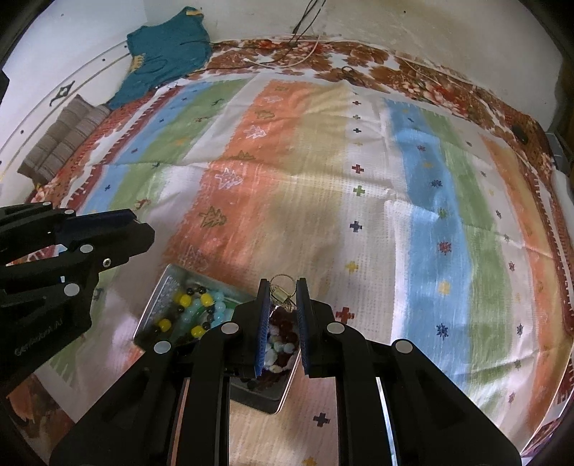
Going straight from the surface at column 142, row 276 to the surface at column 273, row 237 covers 0.18 m.
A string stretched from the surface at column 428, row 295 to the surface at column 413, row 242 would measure 0.07 m.
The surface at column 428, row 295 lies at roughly 0.22 m from the camera.
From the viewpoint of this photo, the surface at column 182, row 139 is 0.37 m away.
